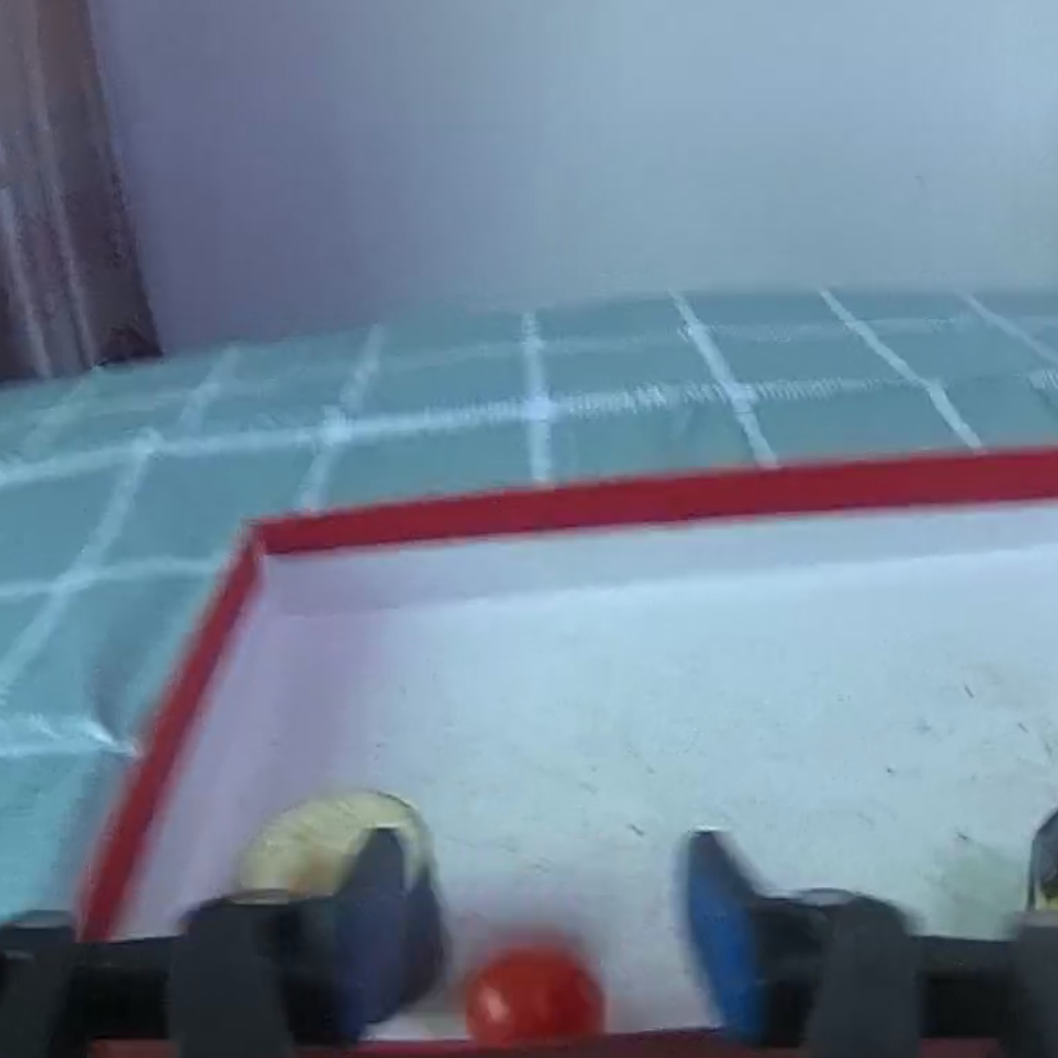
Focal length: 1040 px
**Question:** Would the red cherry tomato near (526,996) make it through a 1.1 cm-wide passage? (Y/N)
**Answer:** N

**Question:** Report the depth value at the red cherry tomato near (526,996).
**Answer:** ~16.0 cm

